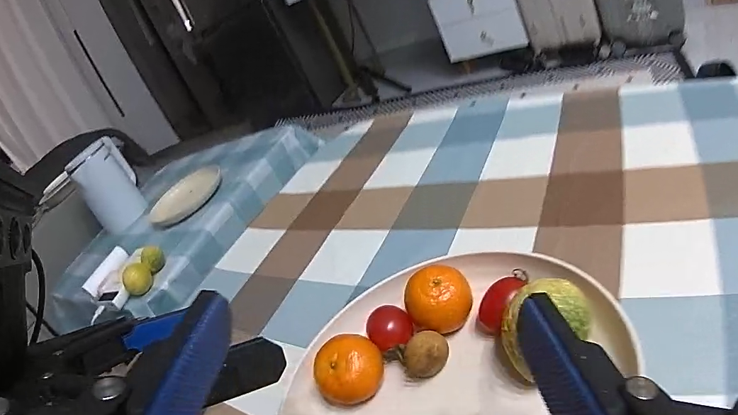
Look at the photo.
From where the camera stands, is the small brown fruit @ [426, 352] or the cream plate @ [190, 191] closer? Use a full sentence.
Of the small brown fruit @ [426, 352] and the cream plate @ [190, 191], the camera is closer to the small brown fruit.

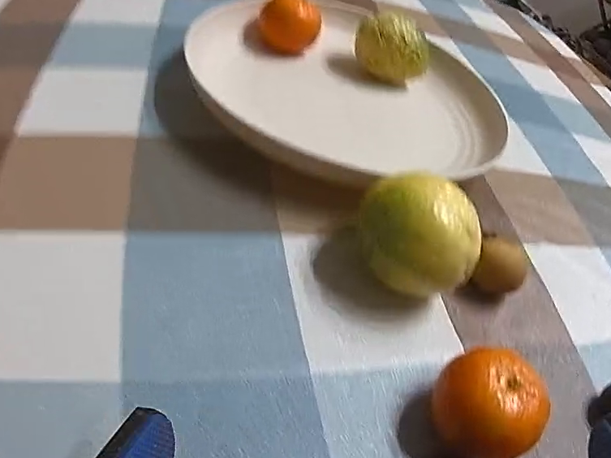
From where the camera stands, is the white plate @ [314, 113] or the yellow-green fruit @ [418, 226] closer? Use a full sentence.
Of the white plate @ [314, 113] and the yellow-green fruit @ [418, 226], the camera is closer to the yellow-green fruit.

